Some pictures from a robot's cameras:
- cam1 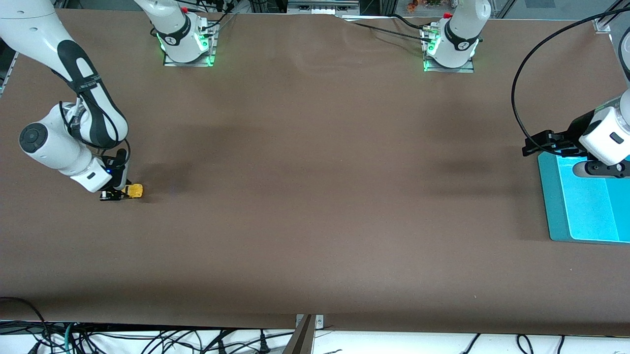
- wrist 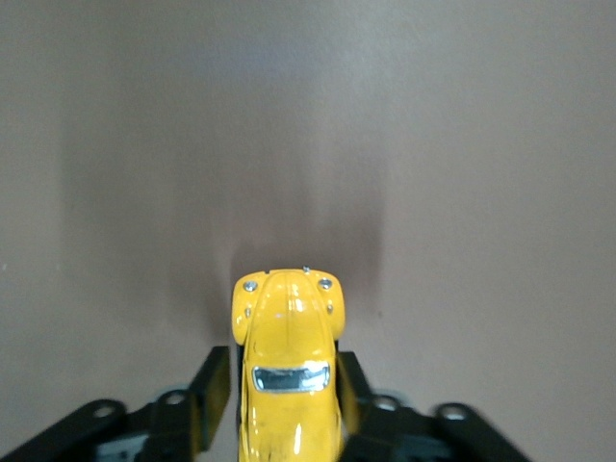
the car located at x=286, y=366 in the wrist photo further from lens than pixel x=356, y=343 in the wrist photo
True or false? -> false
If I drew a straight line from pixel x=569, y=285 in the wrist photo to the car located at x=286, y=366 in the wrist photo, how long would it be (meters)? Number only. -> 0.143
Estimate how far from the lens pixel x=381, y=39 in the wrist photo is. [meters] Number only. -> 0.162
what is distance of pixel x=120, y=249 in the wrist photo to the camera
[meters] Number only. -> 0.164
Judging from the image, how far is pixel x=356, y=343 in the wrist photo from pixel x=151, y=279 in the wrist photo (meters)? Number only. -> 0.098
